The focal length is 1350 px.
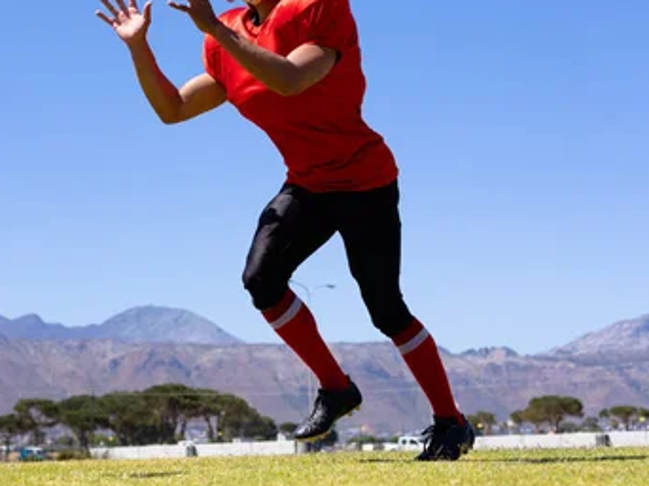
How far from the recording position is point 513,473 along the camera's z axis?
287 inches

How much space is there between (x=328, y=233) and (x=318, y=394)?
3.54 ft

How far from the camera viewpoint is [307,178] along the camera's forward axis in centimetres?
854

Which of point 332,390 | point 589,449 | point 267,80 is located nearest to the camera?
point 267,80

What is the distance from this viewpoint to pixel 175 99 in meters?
8.84

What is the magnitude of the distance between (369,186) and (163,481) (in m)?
2.36

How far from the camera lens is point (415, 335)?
9.06 m

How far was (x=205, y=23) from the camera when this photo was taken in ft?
24.2

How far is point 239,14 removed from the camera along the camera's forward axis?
883 cm

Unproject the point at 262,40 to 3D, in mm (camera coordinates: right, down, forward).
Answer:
(-383, -1245, 8290)

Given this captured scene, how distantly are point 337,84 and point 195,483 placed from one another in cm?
270

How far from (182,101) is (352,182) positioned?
4.32 feet

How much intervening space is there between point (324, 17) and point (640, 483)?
328 cm

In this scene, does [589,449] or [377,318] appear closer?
[377,318]

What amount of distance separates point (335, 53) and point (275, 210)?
1.11 metres

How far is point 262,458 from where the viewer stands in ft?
36.2

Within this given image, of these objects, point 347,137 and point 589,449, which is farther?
point 589,449

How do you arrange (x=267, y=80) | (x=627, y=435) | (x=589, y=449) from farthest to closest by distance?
(x=627, y=435) > (x=589, y=449) > (x=267, y=80)

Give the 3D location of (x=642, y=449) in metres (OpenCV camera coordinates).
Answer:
(2.72, 1.76, 11.81)

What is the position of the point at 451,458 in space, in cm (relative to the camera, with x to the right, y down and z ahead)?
(84, 144, 912)

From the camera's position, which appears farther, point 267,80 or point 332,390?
point 332,390

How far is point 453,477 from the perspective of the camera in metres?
6.99

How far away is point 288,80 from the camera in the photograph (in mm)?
7626
